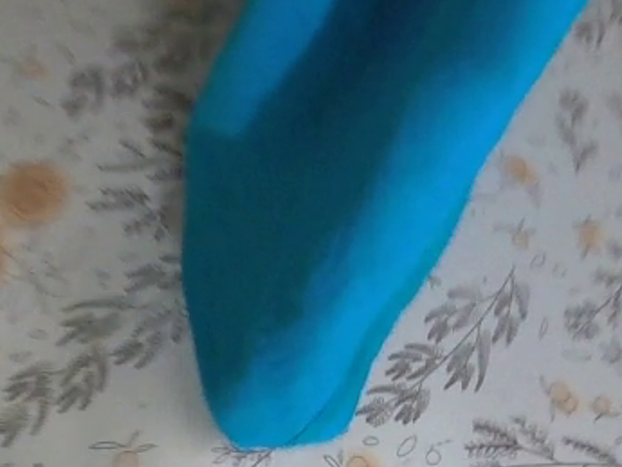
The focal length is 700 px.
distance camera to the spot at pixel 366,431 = 0.27m
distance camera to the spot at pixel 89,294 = 0.26m
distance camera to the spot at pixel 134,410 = 0.25m
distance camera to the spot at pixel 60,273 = 0.26m
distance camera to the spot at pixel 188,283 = 0.27m
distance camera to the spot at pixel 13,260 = 0.26m
